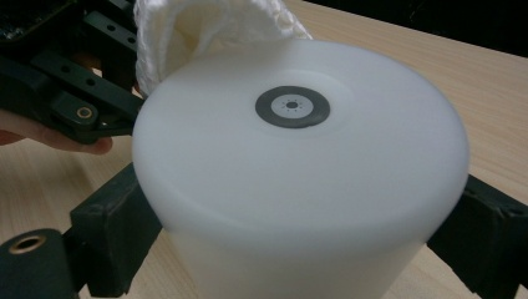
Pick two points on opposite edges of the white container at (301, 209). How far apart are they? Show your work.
Physical span ≈ 6.1 cm
Edges: (136, 169), (467, 169)
Span in pixels = 467 - 136 = 331 px
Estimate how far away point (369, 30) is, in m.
0.41
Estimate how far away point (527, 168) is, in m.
0.21
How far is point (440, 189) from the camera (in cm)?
4.5
